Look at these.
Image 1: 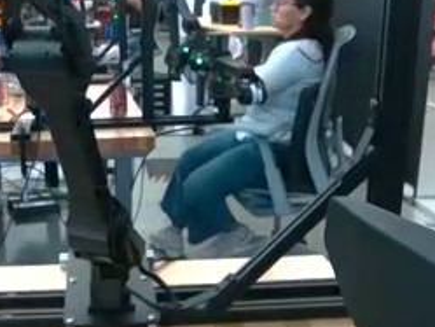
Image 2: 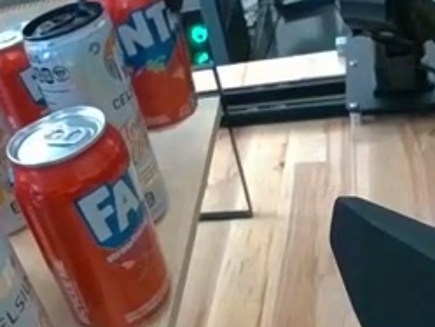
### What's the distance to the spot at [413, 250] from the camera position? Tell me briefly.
Approximately 9.0 cm.

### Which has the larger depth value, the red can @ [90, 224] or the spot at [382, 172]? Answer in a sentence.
The spot at [382, 172] is further away.

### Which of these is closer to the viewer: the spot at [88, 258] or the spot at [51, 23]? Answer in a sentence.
The spot at [88, 258] is closer to the camera.

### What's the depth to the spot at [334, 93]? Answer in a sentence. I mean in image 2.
It's 77.8 cm away.

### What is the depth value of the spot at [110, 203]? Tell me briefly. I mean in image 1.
Roughly 70.0 cm.

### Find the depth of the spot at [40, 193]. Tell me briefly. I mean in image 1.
Close to 300.0 cm.

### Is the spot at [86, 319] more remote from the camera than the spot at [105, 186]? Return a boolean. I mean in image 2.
True

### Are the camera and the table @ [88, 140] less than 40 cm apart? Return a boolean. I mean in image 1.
False

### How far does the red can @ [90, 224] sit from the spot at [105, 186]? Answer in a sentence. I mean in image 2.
It's about 2.1 cm.

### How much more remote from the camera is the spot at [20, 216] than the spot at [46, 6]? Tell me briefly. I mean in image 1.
Around 236.2 cm deeper.

